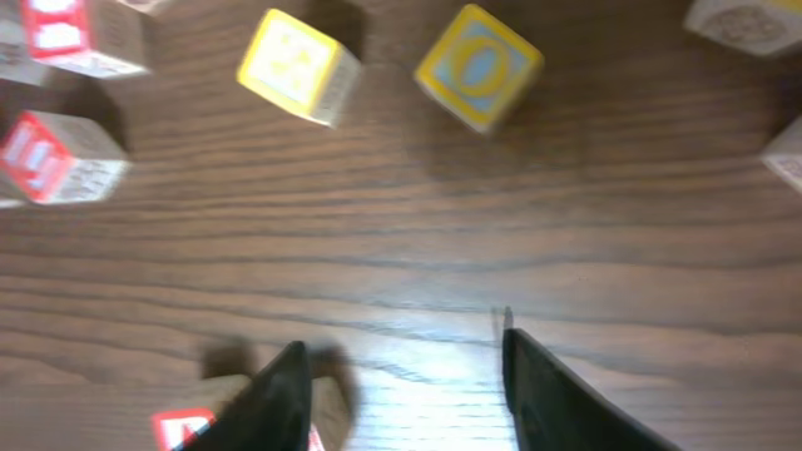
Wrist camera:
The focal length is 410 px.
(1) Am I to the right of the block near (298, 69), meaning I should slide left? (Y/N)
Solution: Y
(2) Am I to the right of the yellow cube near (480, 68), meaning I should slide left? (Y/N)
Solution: N
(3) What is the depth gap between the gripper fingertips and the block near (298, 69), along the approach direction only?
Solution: approx. 8.4 cm
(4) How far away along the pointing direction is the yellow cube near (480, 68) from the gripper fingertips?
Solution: approx. 7.1 cm
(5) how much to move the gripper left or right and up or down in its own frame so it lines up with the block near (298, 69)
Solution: 3.6 cm left / 6.1 cm up
